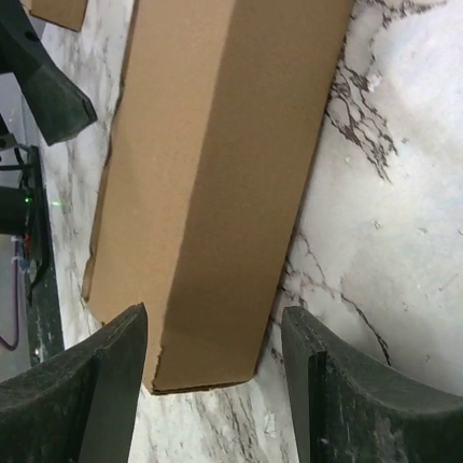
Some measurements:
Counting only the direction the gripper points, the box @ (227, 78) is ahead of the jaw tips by 0.061 m.
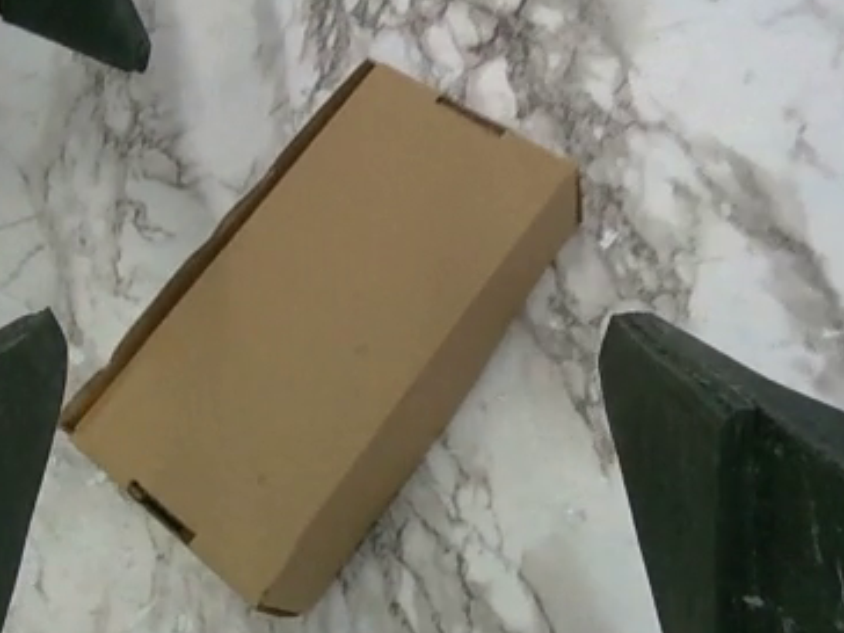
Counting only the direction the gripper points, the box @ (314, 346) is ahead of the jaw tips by 0.083 m.
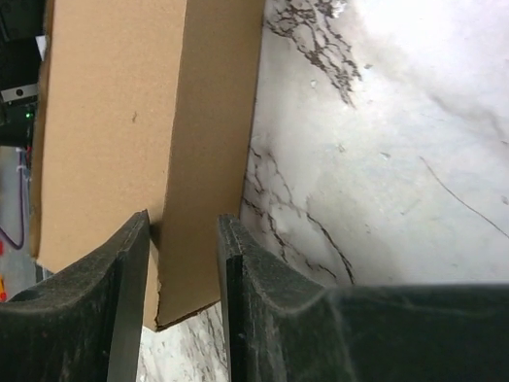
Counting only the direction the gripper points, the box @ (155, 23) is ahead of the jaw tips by 0.058 m.
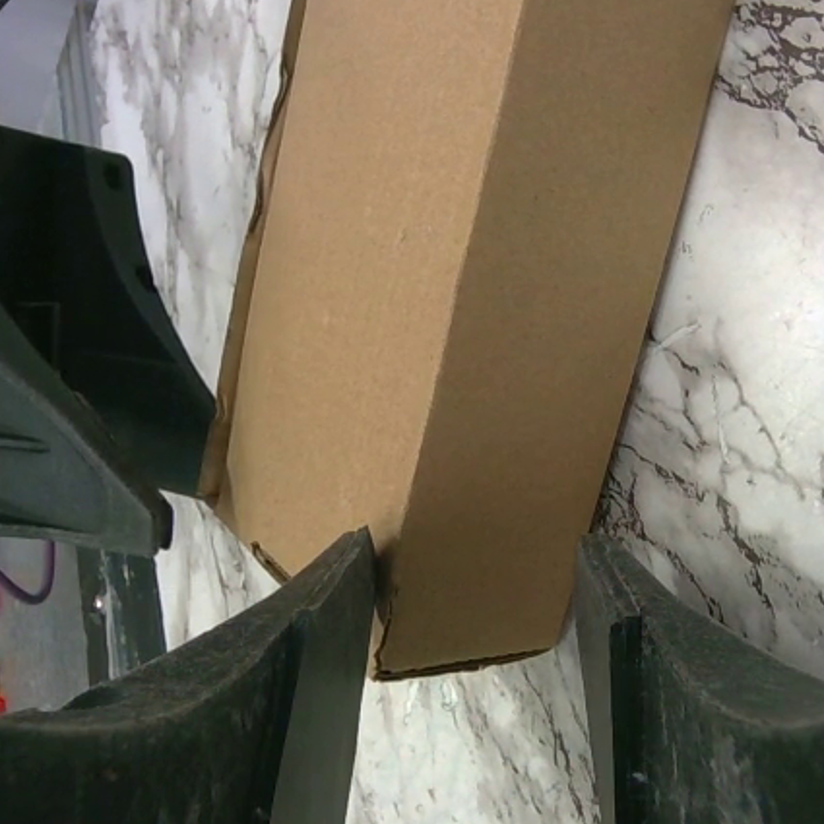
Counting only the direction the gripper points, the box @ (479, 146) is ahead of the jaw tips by 0.044 m.
